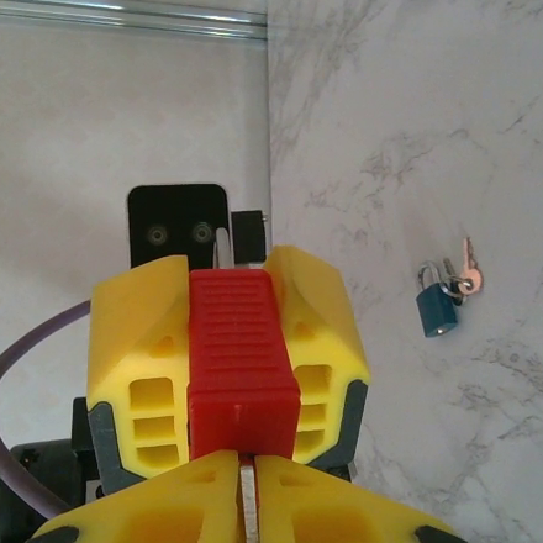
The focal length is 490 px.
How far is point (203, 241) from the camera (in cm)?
19.9
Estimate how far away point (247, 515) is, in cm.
8.1
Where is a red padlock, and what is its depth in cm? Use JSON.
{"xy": [240, 348], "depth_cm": 9.6}
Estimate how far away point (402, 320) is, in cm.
32.2
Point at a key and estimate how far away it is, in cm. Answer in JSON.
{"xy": [246, 475], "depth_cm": 8.4}
